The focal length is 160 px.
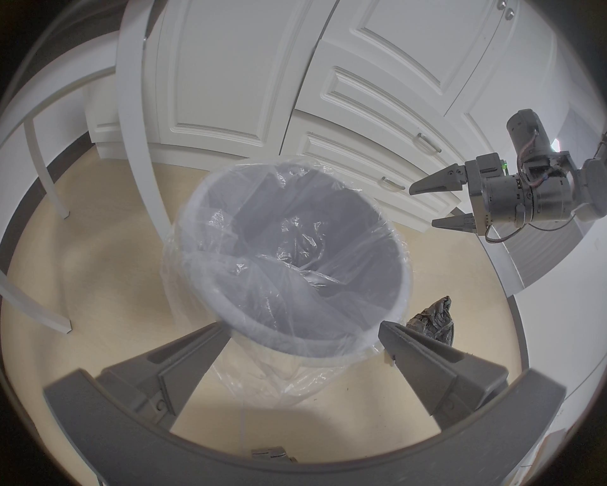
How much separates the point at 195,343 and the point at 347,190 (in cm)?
23.3

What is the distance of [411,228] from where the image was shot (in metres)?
0.730

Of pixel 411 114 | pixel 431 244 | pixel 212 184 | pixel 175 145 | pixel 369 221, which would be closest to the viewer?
pixel 212 184

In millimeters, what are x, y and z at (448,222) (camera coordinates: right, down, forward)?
(223, -32, 199)

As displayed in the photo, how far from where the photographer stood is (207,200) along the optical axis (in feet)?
0.441

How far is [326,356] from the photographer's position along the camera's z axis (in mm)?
97

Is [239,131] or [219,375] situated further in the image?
[239,131]

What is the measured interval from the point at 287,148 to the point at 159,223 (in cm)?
38.2

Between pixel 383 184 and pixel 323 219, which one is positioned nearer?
pixel 323 219

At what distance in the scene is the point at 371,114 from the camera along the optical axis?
0.336m

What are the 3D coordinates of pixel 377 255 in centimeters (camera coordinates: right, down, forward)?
(9.5, 1.5, 19.8)

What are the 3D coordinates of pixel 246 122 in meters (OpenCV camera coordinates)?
(-0.154, -0.326, 0.368)

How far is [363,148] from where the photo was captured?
427 millimetres

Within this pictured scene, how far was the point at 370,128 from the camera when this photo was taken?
1.201 feet

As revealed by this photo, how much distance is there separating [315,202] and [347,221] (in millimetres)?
54

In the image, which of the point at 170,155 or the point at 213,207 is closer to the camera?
the point at 213,207

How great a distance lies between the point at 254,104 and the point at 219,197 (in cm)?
36.0

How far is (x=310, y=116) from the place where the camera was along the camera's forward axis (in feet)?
1.180

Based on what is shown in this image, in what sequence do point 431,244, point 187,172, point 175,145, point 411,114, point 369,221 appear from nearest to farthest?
1. point 369,221
2. point 411,114
3. point 175,145
4. point 187,172
5. point 431,244

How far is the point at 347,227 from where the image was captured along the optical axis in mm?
239

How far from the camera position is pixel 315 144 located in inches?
16.82

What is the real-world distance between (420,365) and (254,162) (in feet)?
0.724

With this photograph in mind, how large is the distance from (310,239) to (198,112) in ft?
1.520
